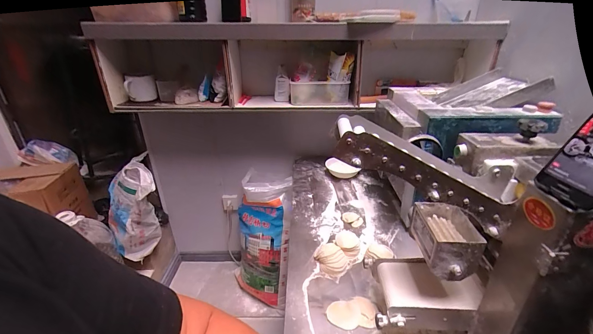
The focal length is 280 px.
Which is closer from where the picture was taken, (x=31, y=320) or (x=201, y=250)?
(x=31, y=320)

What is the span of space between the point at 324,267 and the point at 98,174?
1.564 meters

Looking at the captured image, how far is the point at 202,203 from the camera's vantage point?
173.2 centimetres

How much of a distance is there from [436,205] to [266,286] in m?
1.214

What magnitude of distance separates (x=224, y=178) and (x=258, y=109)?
0.578m

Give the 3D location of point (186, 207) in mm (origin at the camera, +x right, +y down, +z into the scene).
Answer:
(-688, 255, 1758)

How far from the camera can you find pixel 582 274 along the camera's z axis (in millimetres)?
395

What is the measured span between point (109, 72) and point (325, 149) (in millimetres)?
1020

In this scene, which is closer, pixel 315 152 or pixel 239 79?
pixel 239 79

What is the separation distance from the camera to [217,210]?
1.745 meters

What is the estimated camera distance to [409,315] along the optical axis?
0.581 m

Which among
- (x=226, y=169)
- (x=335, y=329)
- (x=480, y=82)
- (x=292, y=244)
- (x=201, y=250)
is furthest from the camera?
(x=201, y=250)

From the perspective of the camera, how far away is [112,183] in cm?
142.7

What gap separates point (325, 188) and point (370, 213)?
0.243 meters

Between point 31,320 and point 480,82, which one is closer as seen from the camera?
point 31,320

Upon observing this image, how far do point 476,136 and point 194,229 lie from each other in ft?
5.441

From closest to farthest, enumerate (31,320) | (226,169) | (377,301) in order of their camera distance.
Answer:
(31,320) → (377,301) → (226,169)

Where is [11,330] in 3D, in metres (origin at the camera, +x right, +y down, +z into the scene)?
(-0.142, 0.081, 0.140)

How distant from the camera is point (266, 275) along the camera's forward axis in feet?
5.124

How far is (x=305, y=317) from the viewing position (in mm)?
686

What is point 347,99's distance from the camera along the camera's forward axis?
4.115 ft

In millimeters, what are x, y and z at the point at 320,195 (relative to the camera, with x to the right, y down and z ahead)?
(101, 120, 1164)

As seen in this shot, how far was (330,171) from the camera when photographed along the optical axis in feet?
4.294
